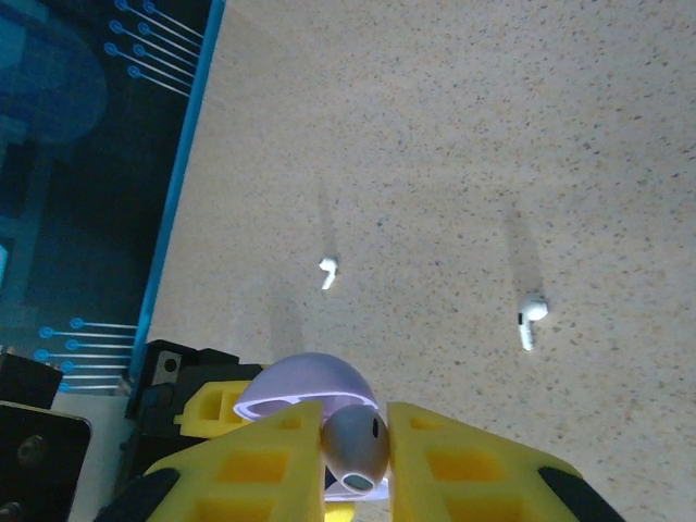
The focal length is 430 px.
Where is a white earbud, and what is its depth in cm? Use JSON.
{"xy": [533, 307], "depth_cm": 25.4}
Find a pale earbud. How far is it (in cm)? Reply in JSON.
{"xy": [353, 434], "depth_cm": 8.2}
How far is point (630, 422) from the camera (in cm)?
22.0
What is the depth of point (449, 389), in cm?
29.7
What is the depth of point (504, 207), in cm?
29.1
